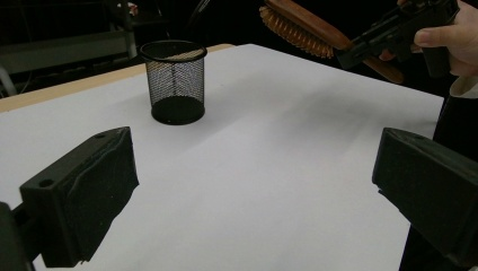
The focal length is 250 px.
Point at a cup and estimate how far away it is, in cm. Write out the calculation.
Location: (175, 112)
Opposite edges: (173, 40), (173, 124)
Apparent size = 124 − 40 = 84 px
Actual size ≈ 12.7 cm
Depth = focal length × actual size ÷ apparent size = 250 × 12.7 ÷ 84 = 37.8 cm
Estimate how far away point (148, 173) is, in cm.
27.9
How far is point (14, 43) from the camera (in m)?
1.328
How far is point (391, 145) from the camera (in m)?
0.084
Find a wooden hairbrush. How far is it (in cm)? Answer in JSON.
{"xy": [309, 33], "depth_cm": 33.5}
